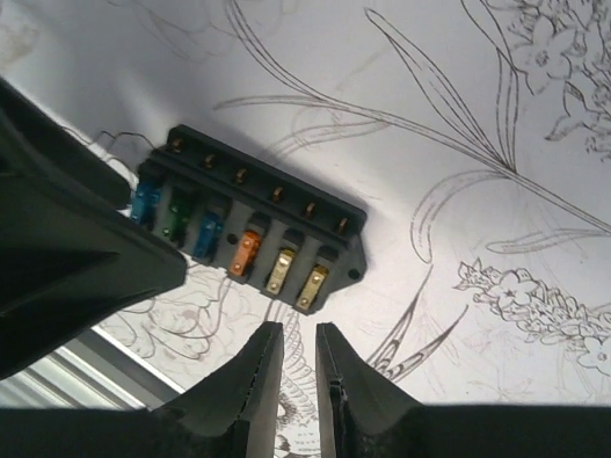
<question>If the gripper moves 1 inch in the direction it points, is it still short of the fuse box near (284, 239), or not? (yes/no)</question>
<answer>Yes.</answer>
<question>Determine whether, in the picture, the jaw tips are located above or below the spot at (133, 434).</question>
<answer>Above.</answer>
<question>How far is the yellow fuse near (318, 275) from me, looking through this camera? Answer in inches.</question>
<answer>7.7 inches.</answer>
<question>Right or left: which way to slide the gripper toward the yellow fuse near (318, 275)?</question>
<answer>Right.</answer>
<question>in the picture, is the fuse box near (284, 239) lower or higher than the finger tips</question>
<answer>Higher.</answer>
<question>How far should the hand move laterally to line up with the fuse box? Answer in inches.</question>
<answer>0.1 inches left.</answer>
